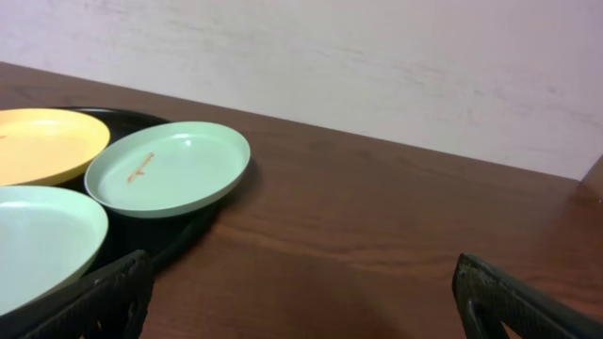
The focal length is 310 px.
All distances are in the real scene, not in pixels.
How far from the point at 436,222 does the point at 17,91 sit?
27.80 inches

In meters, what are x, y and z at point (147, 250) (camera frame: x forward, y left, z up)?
(0.288, 0.143, -0.078)

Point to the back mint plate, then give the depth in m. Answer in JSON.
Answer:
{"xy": [170, 169], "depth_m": 0.387}

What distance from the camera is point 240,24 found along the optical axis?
0.536m

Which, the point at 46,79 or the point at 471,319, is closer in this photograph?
the point at 471,319

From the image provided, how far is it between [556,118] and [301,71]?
1.554 feet

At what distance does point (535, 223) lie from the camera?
44.7cm

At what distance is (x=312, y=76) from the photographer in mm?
567

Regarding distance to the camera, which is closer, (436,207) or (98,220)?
(98,220)

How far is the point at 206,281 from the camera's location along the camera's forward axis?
275 millimetres

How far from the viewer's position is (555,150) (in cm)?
58.2

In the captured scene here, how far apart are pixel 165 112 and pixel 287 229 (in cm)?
35.0

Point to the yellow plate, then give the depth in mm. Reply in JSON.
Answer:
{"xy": [42, 142], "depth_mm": 395}

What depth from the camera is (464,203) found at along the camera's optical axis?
461 mm

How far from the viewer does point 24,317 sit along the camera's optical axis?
2.31 inches

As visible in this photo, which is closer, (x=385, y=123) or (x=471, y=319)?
(x=471, y=319)

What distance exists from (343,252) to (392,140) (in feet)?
1.128

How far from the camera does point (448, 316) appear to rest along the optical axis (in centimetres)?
28.5

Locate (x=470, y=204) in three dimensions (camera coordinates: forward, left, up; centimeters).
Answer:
(46.2, -26.1, -5.6)
